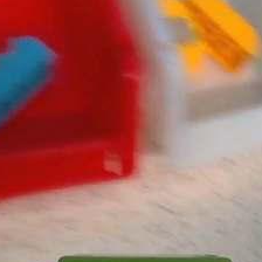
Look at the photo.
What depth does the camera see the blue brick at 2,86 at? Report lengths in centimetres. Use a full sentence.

The blue brick at 2,86 lies at roughly 26.0 centimetres from the camera.

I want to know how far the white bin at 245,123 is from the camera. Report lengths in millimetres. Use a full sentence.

From the viewpoint of this photo, the white bin at 245,123 is 275 millimetres away.

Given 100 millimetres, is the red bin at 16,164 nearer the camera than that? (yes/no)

No

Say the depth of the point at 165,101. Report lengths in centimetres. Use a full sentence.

The point at 165,101 appears at a camera distance of 24.2 centimetres.

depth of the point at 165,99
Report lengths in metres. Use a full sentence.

Relative to the camera, the point at 165,99 sits at a depth of 0.241 metres.

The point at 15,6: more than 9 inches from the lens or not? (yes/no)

Yes

